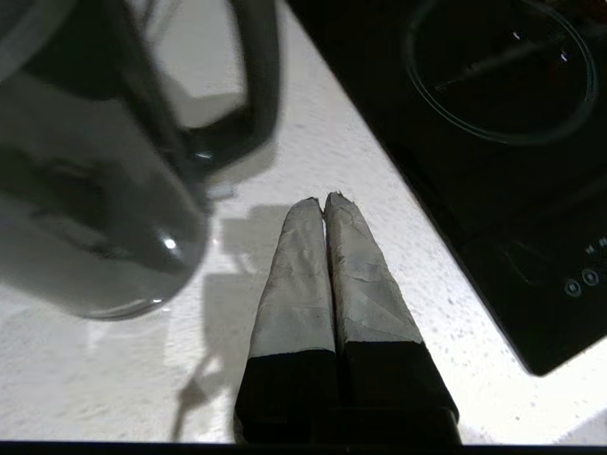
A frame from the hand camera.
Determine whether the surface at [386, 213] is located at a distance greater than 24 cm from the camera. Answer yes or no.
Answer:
yes
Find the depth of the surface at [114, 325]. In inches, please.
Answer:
12.1
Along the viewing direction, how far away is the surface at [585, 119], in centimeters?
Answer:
41.4
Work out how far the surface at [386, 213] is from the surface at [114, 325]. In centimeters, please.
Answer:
24.1
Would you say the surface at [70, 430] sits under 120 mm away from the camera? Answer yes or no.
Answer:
no
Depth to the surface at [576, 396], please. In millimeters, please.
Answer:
326
